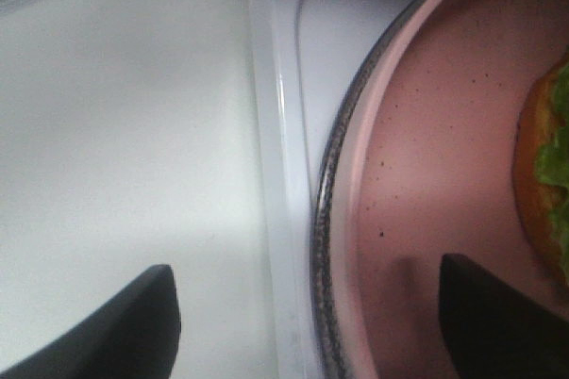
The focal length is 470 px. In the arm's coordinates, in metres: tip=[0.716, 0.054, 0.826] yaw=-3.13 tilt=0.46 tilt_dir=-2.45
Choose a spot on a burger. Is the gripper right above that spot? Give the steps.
Burger: pixel (566, 178)
Where the gripper would land: (226, 227)
Offset right in the image ≈ 0.084 m
Offset up in the image ≈ 0.027 m
Image right, in the arm's axes = (cos(yaw), sin(yaw)) = (cos(-3.13), sin(-3.13)) = (-1.000, -0.012)
Image up, in the arm's axes = (-sin(yaw), cos(yaw)) = (0.012, -1.000)
Move = offset right × image right + offset up × image up = 0.084 × (-1.000, -0.012) + 0.027 × (0.012, -1.000) = (-0.084, -0.028) m
Target = tip + move = (0.716, 0.054) + (-0.084, -0.028) = (0.632, 0.026) m
Length of the move = √((-0.084)² + (-0.028)²) = 0.089 m
Lined up (within 0.02 m)? 0.089 ≥ 0.02, so no
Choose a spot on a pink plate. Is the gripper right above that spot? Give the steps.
Pink plate: pixel (425, 178)
Where the gripper would land: (226, 227)
Offset right in the image ≈ 0.057 m
Offset up in the image ≈ 0.024 m
Image right, in the arm's axes = (cos(yaw), sin(yaw)) = (cos(-3.13), sin(-3.13)) = (-1.000, -0.012)
Image up, in the arm's axes = (-sin(yaw), cos(yaw)) = (0.012, -1.000)
Move = offset right × image right + offset up × image up = 0.057 × (-1.000, -0.012) + 0.024 × (0.012, -1.000) = (-0.057, -0.025) m
Target = tip + move = (0.716, 0.054) + (-0.057, -0.025) = (0.659, 0.029) m
Length of the move = √((-0.057)² + (-0.025)²) = 0.062 m
Lined up (within 0.02 m)? 0.062 ≥ 0.02, so no
